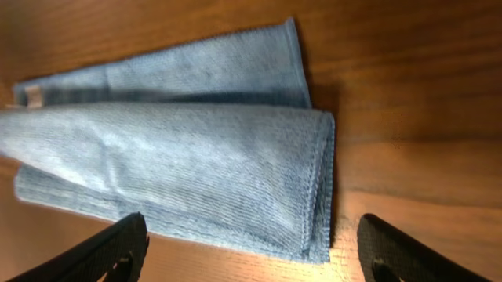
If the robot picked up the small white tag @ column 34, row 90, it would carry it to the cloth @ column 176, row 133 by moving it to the right in the frame.
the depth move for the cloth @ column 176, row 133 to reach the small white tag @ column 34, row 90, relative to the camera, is farther
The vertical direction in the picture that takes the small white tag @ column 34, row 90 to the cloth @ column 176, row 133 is down.
